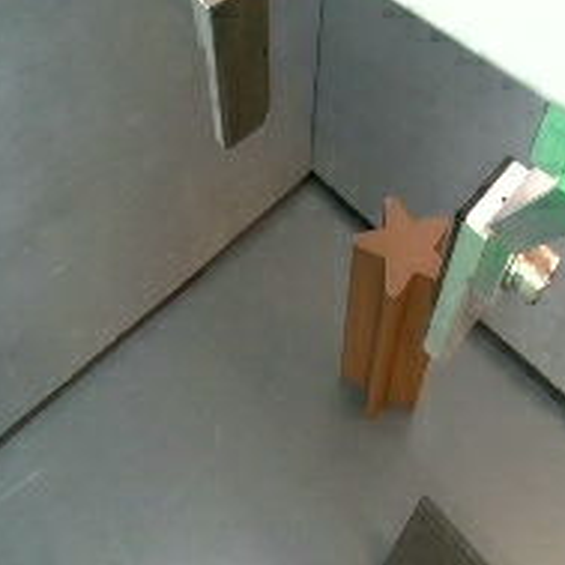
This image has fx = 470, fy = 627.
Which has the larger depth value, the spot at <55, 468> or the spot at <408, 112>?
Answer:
the spot at <408, 112>
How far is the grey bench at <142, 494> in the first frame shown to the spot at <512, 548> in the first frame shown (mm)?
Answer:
223 millimetres
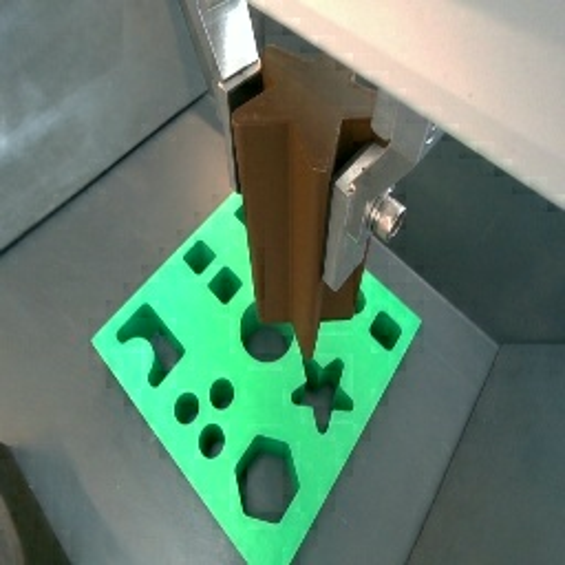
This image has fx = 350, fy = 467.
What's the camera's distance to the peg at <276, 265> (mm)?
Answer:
155 millimetres
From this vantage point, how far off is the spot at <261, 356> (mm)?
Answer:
374 millimetres
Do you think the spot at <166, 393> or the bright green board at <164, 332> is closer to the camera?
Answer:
the spot at <166, 393>
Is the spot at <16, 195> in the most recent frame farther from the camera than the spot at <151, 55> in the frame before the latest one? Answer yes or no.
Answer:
yes
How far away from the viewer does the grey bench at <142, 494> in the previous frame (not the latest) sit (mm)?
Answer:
286 millimetres
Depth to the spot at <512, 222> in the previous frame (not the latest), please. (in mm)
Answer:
97 millimetres
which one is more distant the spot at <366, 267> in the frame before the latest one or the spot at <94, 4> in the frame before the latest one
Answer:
the spot at <94, 4> in the frame before the latest one
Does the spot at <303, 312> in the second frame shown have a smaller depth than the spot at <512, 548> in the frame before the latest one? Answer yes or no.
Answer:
yes
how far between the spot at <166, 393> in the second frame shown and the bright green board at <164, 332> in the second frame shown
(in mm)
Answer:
69 millimetres
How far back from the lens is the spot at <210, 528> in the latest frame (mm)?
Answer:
309 millimetres
